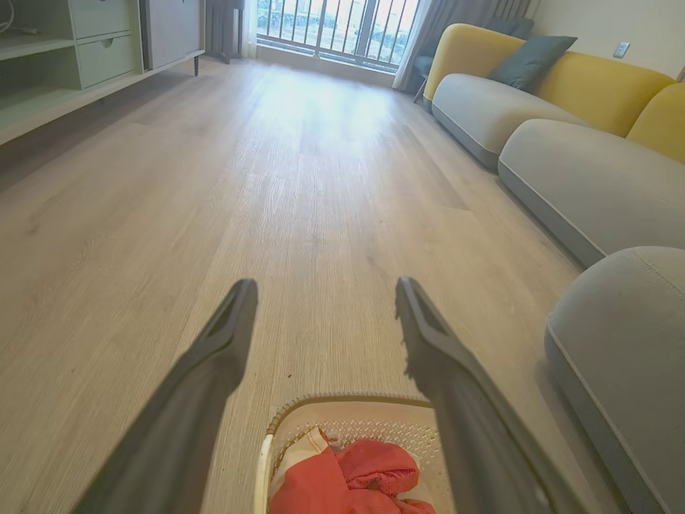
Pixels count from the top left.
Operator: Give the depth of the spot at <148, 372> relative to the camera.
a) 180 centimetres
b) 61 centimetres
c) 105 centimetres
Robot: b)
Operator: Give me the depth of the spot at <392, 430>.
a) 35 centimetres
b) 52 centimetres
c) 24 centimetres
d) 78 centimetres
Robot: b)
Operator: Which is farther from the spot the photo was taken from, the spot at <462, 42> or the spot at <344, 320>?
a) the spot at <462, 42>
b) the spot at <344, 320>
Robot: a)
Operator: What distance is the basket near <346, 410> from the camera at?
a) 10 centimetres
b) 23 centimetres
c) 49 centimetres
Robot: c)
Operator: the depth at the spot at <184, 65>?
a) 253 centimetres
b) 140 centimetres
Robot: a)
